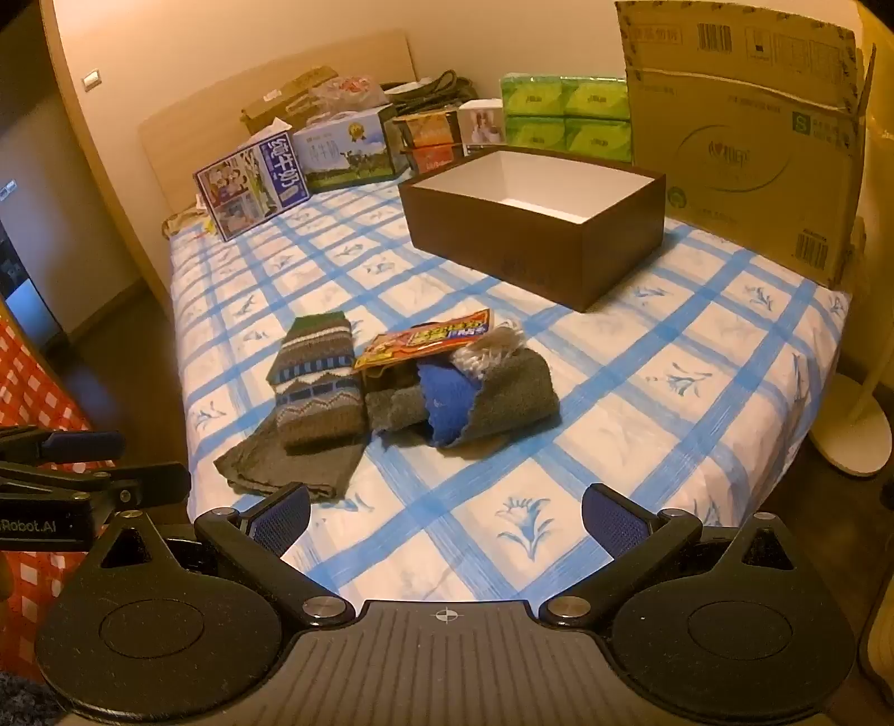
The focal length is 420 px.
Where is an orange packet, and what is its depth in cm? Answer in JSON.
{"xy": [428, 341], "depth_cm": 41.5}
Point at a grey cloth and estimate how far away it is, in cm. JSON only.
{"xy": [280, 464], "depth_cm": 39.1}
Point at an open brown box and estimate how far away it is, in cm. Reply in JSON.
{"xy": [537, 224], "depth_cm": 44.7}
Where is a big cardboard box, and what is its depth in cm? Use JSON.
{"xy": [749, 134], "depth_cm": 39.9}
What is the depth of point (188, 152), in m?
1.30
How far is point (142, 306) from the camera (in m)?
2.24
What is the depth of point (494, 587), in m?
0.28
